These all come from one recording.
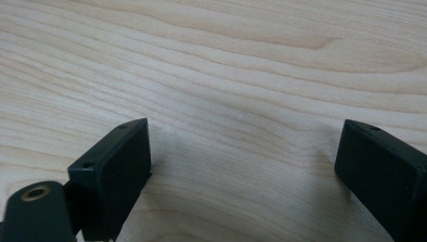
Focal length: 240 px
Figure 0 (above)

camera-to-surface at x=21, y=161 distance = 10.7 centimeters
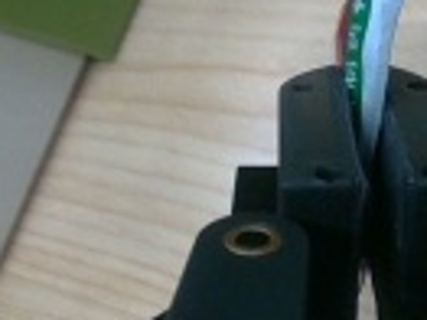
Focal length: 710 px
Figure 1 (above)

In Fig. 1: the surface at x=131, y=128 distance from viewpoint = 22.7 centimeters
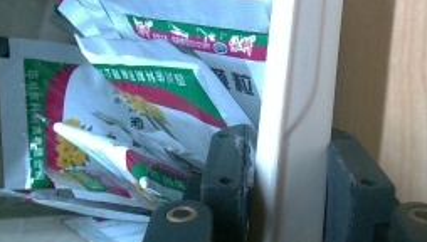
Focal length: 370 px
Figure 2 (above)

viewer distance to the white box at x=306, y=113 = 8.8 centimeters
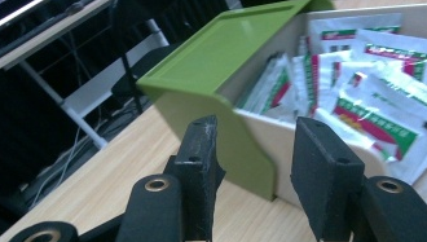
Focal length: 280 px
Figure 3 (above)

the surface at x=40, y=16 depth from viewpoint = 158.8 centimeters
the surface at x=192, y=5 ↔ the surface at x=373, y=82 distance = 214.9 centimeters
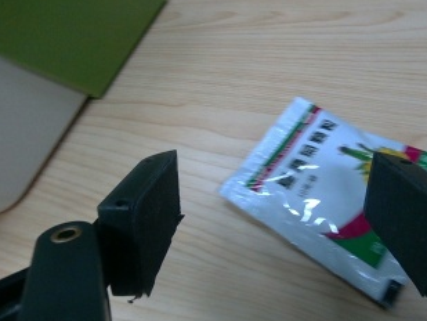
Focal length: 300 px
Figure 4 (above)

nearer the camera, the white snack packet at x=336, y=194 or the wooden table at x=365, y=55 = The white snack packet
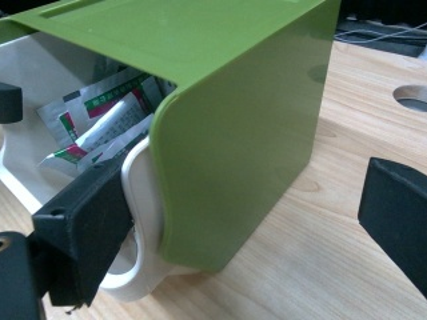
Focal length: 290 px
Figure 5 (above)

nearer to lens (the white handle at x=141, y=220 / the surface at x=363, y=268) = The white handle at x=141, y=220
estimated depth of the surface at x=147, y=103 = 18.4 centimeters
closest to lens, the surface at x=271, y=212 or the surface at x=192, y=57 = The surface at x=192, y=57
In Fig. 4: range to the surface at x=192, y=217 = 14.9 centimeters
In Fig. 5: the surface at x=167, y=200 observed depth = 9.2 centimeters
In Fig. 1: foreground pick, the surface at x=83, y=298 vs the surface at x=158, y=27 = The surface at x=83, y=298
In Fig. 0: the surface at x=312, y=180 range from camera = 9.9 centimeters
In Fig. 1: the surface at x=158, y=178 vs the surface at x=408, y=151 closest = The surface at x=408, y=151
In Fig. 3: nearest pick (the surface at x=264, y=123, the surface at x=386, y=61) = The surface at x=264, y=123
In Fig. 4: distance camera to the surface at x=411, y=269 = 7.1 centimeters
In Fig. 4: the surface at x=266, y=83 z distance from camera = 18.2 centimeters
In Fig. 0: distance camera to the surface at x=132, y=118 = 11.6 centimeters
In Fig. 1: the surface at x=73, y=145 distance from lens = 23.2 centimeters
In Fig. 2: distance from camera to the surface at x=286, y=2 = 9.0 centimeters
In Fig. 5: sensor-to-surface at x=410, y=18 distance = 170.7 centimeters
